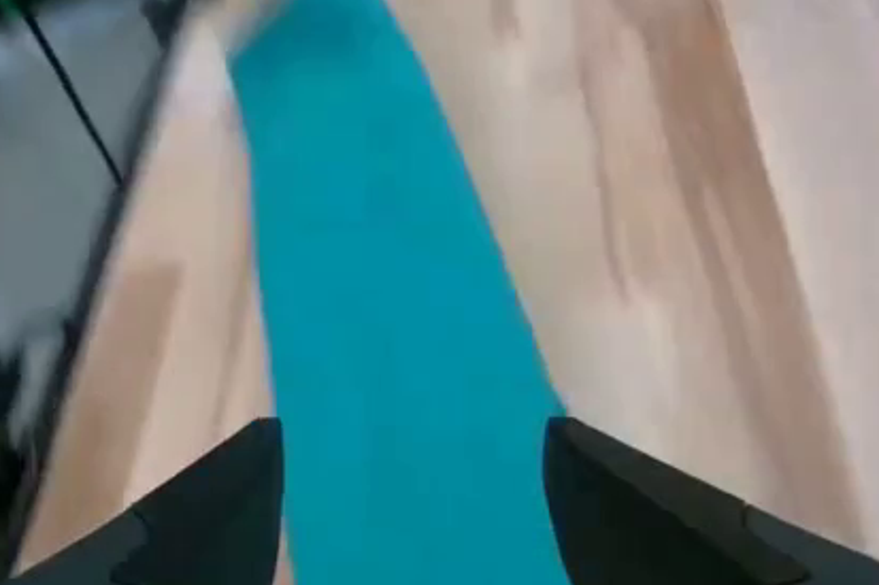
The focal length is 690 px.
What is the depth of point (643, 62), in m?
0.316
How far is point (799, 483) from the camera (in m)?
0.207
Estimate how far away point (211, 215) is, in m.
0.376
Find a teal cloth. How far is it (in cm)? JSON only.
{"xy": [416, 396], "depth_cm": 26.8}
